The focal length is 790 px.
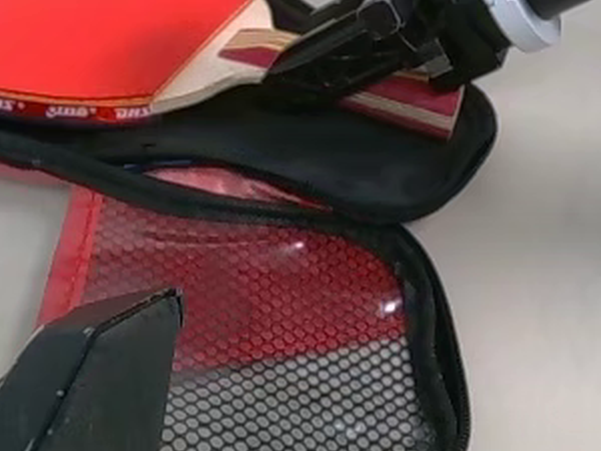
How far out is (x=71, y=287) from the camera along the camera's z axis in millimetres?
270

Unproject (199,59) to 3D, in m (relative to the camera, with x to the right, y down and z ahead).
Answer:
(-0.041, -0.069, 0.336)

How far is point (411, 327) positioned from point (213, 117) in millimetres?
125

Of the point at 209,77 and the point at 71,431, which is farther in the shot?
the point at 209,77

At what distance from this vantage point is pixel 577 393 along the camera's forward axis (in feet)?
0.840

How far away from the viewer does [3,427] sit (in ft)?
0.218

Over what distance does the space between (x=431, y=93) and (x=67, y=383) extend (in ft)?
0.868

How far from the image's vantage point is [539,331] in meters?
0.275

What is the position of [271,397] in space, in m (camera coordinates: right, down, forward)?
(-0.009, 0.053, 0.244)

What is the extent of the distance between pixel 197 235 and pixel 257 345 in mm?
54

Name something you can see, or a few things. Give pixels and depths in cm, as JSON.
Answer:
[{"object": "open fabric case", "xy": [339, 163], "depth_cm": 31.1}]

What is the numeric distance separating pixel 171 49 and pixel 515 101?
15.8 cm

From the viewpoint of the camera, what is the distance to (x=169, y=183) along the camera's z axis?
0.984ft

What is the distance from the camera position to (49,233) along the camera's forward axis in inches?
11.66

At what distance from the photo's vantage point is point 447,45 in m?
0.286

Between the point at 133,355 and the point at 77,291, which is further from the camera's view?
the point at 77,291

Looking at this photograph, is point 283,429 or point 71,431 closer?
point 71,431

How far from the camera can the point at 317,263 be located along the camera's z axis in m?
0.287
